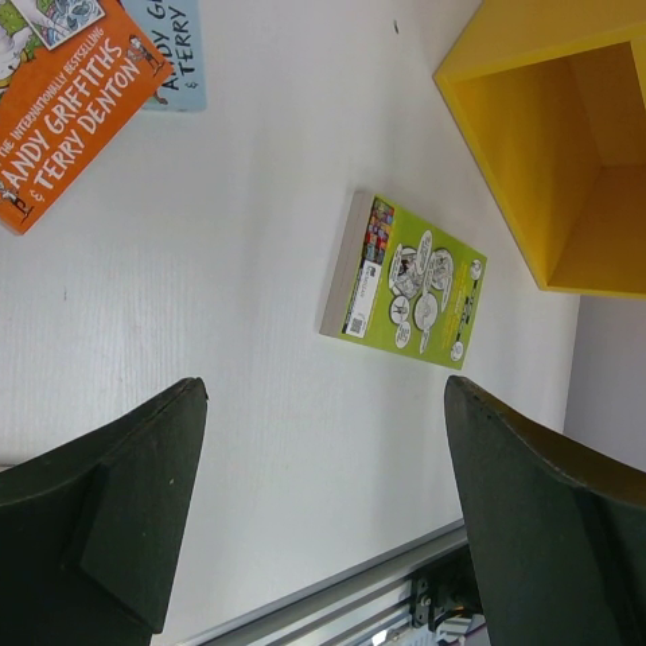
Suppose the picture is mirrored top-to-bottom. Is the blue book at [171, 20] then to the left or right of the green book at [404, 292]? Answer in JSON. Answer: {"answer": "left"}
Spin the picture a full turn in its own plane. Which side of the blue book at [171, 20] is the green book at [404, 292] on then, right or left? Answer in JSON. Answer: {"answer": "right"}
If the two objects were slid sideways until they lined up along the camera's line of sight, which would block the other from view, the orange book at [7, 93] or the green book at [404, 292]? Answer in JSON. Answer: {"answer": "the orange book"}
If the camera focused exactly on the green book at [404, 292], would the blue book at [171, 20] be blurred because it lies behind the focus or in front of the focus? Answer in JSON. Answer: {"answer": "in front of the focus"}
